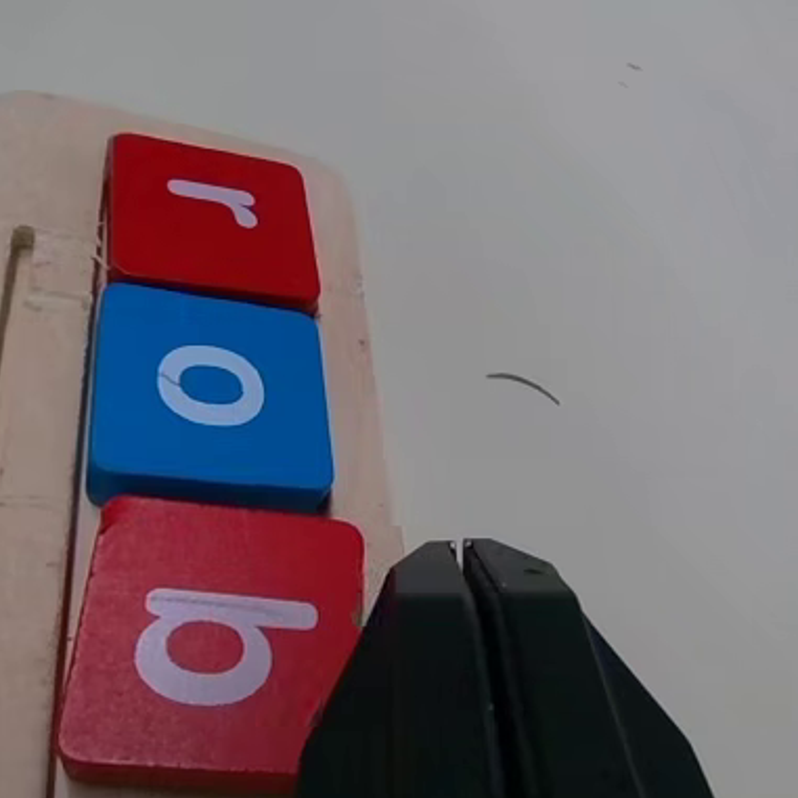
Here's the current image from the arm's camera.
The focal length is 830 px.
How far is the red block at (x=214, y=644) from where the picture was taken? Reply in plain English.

Approximately 9.0 cm.

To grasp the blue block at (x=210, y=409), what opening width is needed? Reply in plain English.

Somewhere near 3.0 cm.

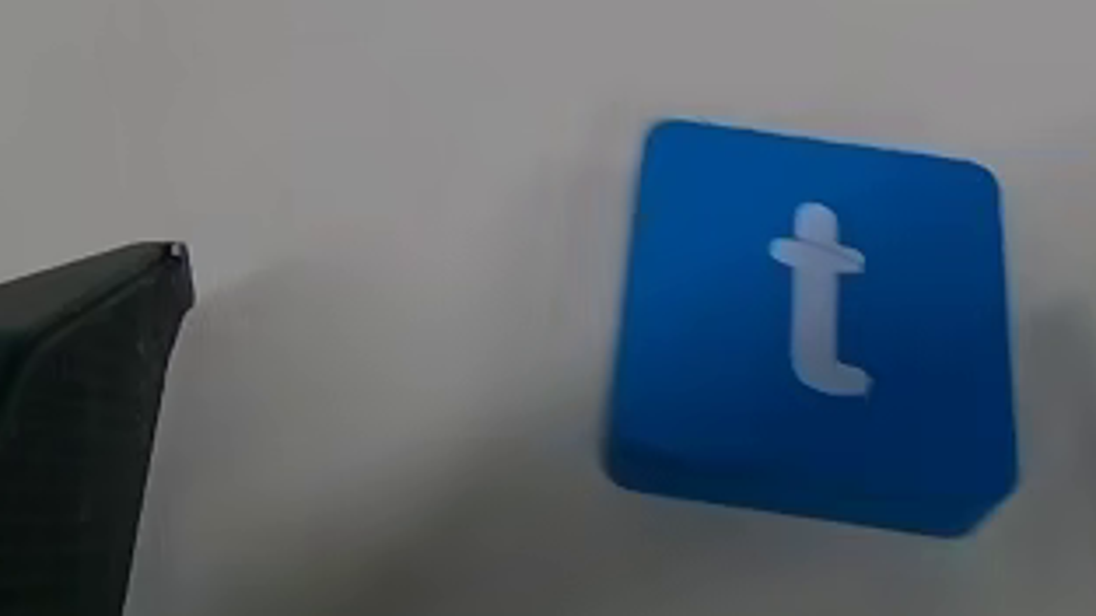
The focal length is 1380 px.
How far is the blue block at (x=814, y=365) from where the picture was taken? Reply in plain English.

Approximately 10.5 cm.

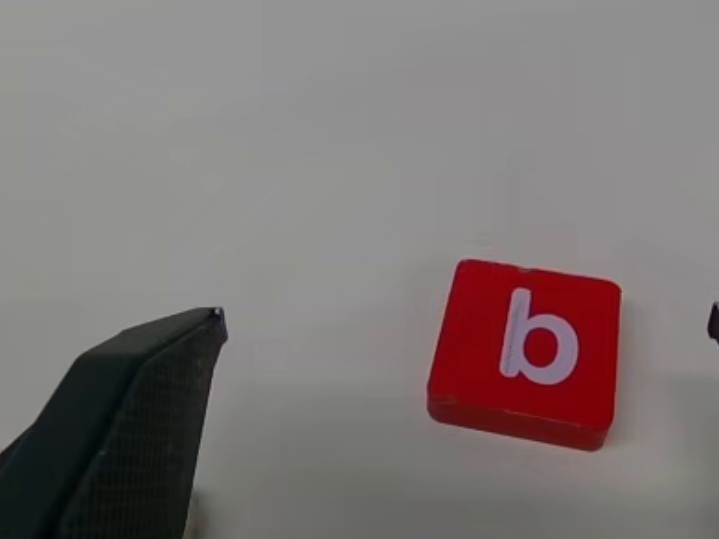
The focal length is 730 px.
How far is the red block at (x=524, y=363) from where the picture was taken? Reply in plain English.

Approximately 12.5 cm.

